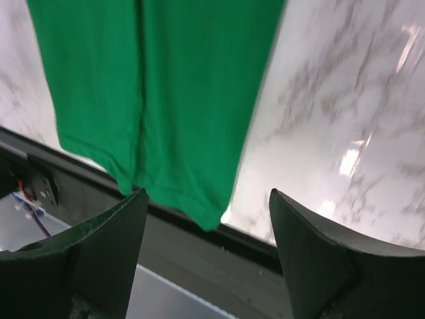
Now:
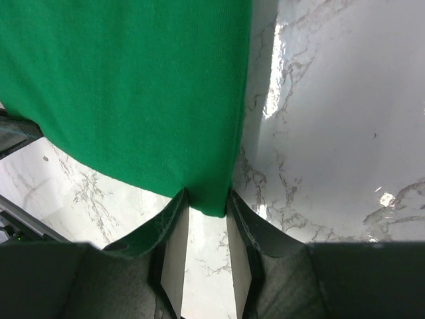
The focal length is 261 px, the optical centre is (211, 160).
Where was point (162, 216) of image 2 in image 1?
on the gripper
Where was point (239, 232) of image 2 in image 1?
on the gripper
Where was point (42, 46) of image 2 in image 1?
out of view
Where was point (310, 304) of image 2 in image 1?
on the gripper
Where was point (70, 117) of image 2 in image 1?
out of view
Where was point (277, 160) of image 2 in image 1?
out of view
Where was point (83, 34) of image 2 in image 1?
out of view
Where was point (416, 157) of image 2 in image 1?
out of view
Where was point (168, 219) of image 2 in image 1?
on the gripper
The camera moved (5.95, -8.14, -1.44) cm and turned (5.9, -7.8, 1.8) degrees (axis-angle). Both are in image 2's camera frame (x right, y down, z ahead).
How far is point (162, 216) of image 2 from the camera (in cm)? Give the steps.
Same point in image 1: it moves with the camera, so can't triangulate
Depth by eye ≈ 10.3 cm
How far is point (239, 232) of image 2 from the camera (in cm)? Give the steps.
Same point in image 1: it moves with the camera, so can't triangulate
Depth by eye ≈ 8.9 cm
